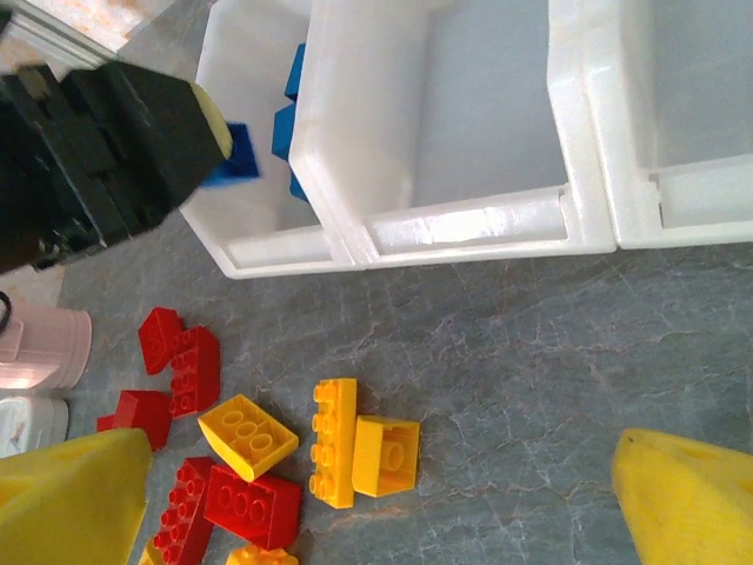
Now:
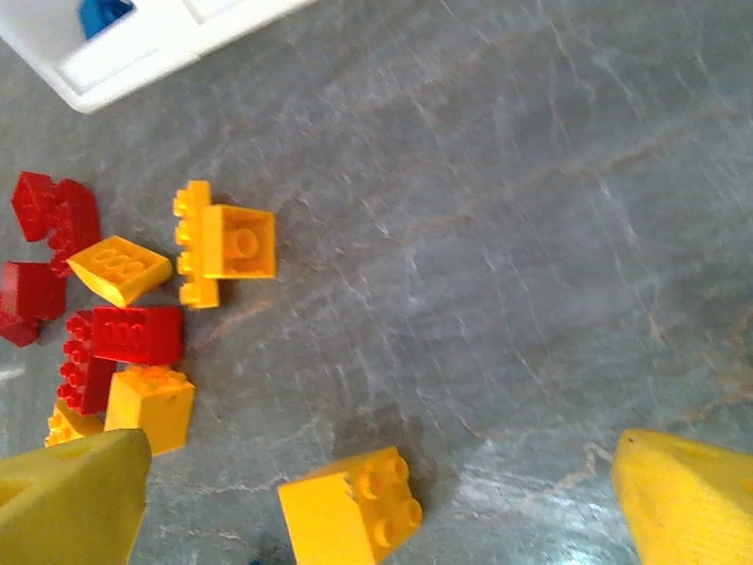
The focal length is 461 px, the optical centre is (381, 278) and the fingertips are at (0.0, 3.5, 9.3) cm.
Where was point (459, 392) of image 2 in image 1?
out of view
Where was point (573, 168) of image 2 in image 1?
out of view
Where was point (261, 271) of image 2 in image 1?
[404, 483]
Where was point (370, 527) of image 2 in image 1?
out of view
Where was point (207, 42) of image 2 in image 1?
[382, 266]
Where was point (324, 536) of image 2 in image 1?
out of view
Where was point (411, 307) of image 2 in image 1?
out of view
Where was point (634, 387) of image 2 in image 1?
out of view
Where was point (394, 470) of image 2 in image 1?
out of view
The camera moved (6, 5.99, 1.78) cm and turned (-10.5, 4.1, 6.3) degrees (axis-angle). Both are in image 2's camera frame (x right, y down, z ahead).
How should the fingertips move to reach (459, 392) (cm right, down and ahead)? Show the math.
In image 1: out of view, so can't triangulate
Depth by eye ≈ 16.9 cm
Right of the camera = (x - centre x) · depth / focal length = (459 - 381) · 16.9 / 461 = 2.9 cm
Down from the camera = (y - centre y) · depth / focal length = (392 - 278) · 16.9 / 461 = 4.2 cm
Offset = (right, down, depth) - fingertips = (2.9, 4.2, 16.9) - (0.0, 3.5, 9.3) = (2.9, 0.7, 7.6) cm
Would closing now pinch that exact spot? no
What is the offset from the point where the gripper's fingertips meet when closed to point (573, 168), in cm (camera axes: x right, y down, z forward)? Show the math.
In image 1: out of view, so can't triangulate
Depth by eye ≈ 14.7 cm
Right of the camera = (x - centre x) · depth / focal length = (573 - 381) · 14.7 / 461 = 6.1 cm
Down from the camera = (y - centre y) · depth / focal length = (168 - 278) · 14.7 / 461 = -3.5 cm
Offset = (right, down, depth) - fingertips = (6.1, -3.5, 14.7) - (0.0, 3.5, 9.3) = (6.1, -7.0, 5.4) cm
Would closing now pinch that exact spot? no
